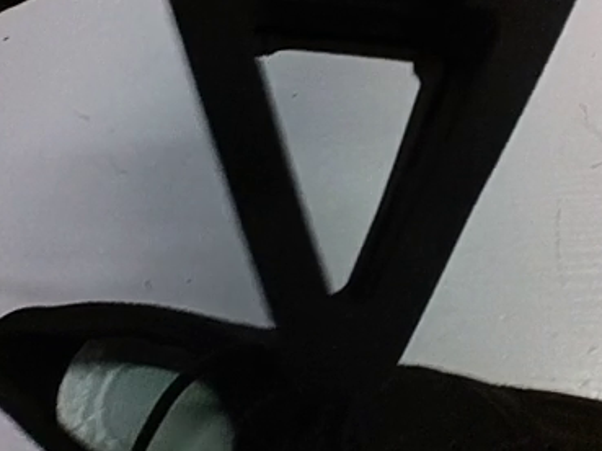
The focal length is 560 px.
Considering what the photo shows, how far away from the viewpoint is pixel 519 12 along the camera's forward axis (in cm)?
7.0

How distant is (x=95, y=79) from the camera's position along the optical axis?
14.89 inches

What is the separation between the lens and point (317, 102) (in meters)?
0.311

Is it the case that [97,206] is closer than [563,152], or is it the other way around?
[563,152]

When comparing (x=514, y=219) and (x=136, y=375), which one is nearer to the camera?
(x=136, y=375)

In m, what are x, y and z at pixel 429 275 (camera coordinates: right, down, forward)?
(0.020, 0.008, 0.083)

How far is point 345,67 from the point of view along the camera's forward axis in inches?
12.49

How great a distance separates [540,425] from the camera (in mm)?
145

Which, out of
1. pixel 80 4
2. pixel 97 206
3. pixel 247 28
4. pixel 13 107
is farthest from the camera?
pixel 80 4

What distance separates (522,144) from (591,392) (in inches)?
5.02

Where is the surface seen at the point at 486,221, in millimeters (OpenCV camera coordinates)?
(88, -2, 252)

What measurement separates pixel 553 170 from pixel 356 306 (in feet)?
0.690

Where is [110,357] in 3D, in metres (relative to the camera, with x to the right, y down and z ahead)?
(-0.076, 0.052, 0.209)

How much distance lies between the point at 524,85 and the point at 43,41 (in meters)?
0.456

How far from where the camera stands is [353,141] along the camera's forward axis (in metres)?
0.293

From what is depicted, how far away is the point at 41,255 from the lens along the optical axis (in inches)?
12.48

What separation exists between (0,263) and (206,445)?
21.3 centimetres

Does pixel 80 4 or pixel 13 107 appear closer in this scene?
pixel 13 107

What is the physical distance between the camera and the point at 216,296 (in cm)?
27.2

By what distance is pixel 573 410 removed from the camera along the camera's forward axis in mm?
152

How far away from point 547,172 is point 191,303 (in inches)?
7.42

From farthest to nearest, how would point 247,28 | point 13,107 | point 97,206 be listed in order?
point 13,107
point 97,206
point 247,28
